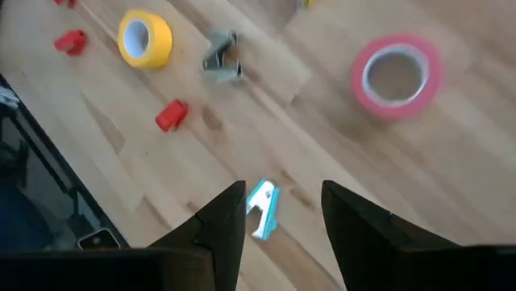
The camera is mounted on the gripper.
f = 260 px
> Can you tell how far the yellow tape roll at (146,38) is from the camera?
around 31.1 centimeters
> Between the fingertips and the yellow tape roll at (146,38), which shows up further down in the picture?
the fingertips
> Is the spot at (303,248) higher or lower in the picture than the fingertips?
lower
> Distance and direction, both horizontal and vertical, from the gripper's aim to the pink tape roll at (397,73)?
right 9.8 centimeters / up 3.6 centimeters
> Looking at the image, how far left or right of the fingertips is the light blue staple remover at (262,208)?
left 1.2 centimeters
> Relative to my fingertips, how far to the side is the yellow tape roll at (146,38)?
left 15.1 centimeters
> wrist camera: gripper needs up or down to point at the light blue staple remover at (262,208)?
down
